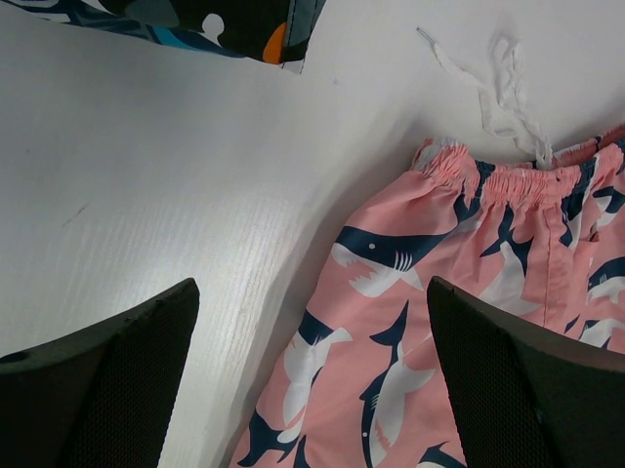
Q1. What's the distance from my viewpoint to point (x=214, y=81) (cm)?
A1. I'd estimate 17.9cm.

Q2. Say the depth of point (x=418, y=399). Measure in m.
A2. Around 0.290m.

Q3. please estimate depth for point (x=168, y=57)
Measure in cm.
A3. Somewhere near 16.7cm.

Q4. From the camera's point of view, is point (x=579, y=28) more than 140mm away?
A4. yes

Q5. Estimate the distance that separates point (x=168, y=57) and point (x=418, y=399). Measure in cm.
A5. It comes to 27.7cm.

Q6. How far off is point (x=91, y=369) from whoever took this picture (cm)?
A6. 7.8cm or so.

